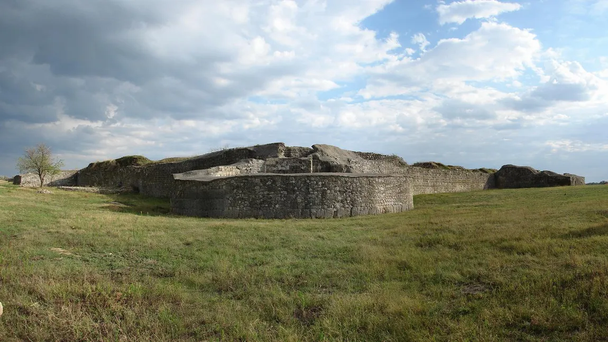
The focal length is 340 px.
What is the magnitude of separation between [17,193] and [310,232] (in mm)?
16363

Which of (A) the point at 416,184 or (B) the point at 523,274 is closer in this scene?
(B) the point at 523,274

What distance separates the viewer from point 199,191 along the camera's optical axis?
13.8 m

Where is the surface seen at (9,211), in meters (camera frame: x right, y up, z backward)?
(-8.96, -1.22, -10.46)

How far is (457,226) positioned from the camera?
9.65m

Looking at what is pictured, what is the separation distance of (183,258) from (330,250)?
3.17 metres

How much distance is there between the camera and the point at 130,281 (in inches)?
212

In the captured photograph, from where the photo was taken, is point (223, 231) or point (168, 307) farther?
point (223, 231)

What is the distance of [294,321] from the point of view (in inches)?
164

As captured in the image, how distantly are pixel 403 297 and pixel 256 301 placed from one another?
6.53 feet

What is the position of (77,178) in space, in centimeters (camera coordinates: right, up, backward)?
(-2463, -80, -3734)

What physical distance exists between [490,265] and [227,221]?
875 cm

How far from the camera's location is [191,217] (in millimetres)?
13352

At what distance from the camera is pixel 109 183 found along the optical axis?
3114 centimetres

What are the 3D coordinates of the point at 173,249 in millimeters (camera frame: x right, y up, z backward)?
(-2928, -1751, -7688)

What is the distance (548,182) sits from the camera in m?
30.7

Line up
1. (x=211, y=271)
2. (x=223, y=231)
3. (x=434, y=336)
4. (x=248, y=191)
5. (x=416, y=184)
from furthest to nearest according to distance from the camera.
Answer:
(x=416, y=184), (x=248, y=191), (x=223, y=231), (x=211, y=271), (x=434, y=336)

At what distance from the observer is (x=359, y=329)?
12.9 feet

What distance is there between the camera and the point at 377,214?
14383 mm

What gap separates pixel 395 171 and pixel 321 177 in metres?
15.2

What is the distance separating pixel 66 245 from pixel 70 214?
4562 mm

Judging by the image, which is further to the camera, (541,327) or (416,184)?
(416,184)

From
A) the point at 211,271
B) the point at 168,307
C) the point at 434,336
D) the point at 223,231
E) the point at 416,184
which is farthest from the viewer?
the point at 416,184
